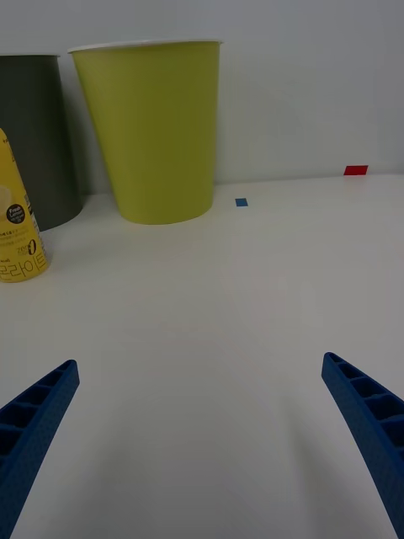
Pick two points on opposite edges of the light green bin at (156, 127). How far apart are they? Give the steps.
Physical size ≈ 22.8 cm
Edge pixels: (144, 41), (152, 224)
Size in the image = √((152 - 144)² + (224 - 41)²) = 183 px
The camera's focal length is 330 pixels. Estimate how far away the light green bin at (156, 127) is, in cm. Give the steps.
Distance from the camera = focal length · physical size / size in the image = 330 · 22.8 / 183 = 41.1 cm
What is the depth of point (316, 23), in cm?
50.9
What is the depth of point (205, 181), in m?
0.501
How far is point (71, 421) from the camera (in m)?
0.226
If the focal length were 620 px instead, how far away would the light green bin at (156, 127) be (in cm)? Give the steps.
Distance from the camera = focal length · physical size / size in the image = 620 · 22.8 / 183 = 77.2 cm
